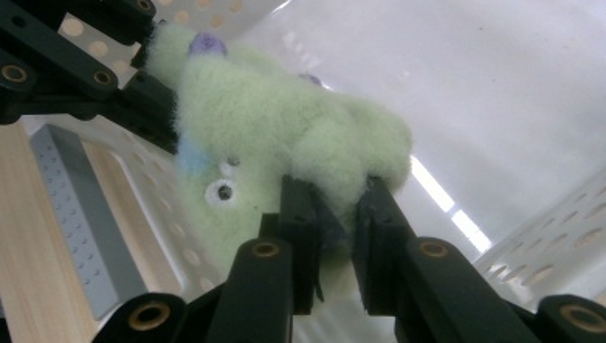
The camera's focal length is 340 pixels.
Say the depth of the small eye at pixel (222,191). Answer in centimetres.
10 cm
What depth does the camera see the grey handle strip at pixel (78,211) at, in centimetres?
11 cm
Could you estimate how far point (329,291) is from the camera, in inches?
4 in
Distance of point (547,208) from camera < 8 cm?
no
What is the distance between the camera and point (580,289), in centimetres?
7 cm
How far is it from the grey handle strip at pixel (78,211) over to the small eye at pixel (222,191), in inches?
2 in
